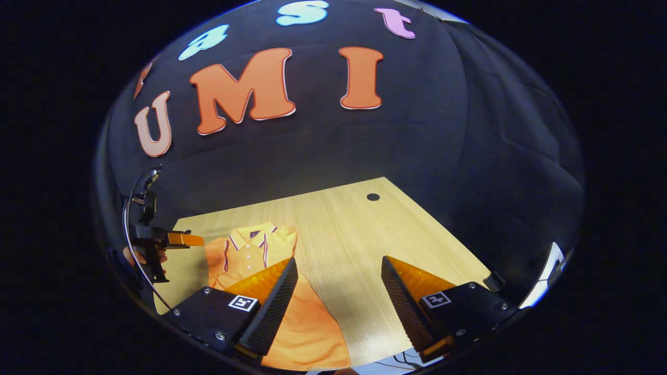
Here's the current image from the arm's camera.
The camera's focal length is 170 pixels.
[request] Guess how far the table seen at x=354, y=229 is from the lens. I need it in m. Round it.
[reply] Looks like 0.49 m.
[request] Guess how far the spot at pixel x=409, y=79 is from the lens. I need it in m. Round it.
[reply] Looks like 0.47 m.
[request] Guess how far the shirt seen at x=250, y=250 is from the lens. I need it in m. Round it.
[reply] Looks like 0.42 m.
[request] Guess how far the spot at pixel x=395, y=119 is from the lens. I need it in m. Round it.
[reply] Looks like 0.58 m.
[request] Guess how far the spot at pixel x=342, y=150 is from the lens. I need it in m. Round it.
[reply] Looks like 0.63 m.
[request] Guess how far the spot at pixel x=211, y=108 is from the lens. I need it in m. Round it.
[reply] Looks like 0.36 m.
